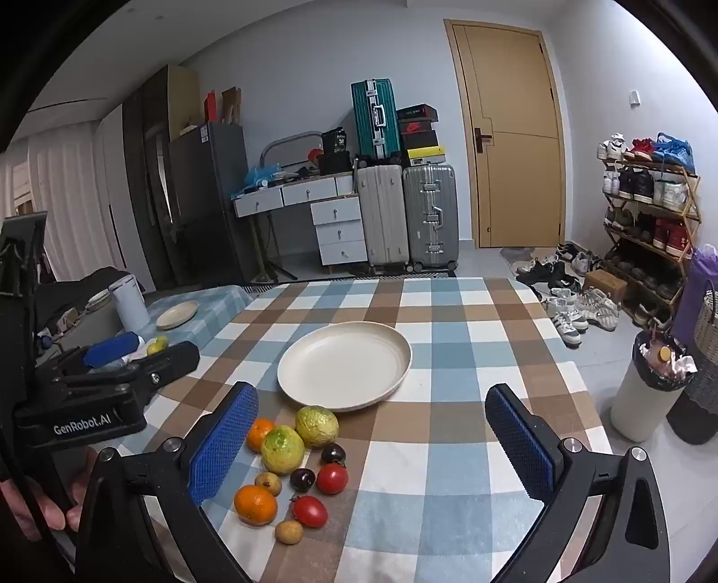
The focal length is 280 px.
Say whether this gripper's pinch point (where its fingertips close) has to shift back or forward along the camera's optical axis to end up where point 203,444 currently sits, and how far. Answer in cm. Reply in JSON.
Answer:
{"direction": "back", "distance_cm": 6.2}

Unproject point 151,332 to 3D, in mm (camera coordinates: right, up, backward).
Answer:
(-866, -86, -824)

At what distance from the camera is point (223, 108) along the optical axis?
6.101ft

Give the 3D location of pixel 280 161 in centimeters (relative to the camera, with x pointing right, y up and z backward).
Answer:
(-82.5, 135.7, -214.1)

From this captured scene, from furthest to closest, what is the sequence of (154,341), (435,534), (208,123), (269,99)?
(269,99) → (208,123) → (154,341) → (435,534)

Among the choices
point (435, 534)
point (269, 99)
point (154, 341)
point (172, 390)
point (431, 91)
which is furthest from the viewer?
point (269, 99)

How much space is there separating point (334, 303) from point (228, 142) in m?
2.203

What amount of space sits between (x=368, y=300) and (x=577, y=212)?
247.7 centimetres

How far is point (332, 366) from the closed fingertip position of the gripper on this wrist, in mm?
299

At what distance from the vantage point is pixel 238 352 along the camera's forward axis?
48.9cm

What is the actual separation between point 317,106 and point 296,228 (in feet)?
3.824

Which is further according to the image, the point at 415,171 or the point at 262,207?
the point at 262,207

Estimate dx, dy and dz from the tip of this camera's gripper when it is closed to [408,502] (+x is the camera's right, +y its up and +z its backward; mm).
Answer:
(35, -149, -89)

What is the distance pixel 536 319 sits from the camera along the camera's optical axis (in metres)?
0.458

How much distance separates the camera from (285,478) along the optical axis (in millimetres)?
252

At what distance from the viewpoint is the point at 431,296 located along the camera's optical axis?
59.8 cm

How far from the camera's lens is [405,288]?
2.118 ft

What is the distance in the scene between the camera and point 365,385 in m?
0.373

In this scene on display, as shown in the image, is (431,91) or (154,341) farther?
(431,91)

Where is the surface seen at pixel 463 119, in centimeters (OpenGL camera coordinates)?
(77.6, 161.0, -181.6)

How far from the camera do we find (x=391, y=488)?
235 millimetres

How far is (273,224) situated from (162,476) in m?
2.632

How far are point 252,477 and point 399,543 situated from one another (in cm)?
17.7

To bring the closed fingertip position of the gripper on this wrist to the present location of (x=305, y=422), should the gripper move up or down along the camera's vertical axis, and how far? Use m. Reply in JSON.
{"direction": "down", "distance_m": 0.084}

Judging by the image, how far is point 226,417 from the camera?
0.084 meters

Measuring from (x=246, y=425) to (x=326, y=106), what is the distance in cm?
256.7

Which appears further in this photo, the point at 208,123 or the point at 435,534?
the point at 208,123
